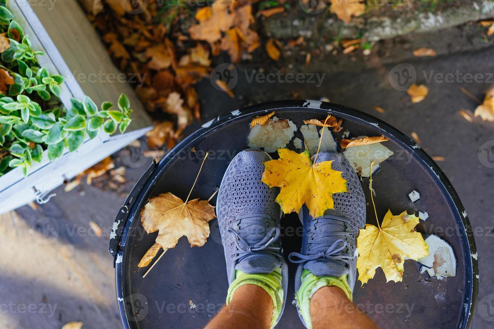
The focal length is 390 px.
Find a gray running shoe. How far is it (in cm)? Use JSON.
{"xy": [250, 220], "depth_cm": 59.2}
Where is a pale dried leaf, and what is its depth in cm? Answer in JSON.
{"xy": [177, 220], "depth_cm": 60.0}
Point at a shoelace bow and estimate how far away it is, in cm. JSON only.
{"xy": [325, 242], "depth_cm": 57.5}
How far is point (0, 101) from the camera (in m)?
0.53
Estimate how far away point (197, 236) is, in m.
0.60
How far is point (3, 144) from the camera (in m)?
0.56
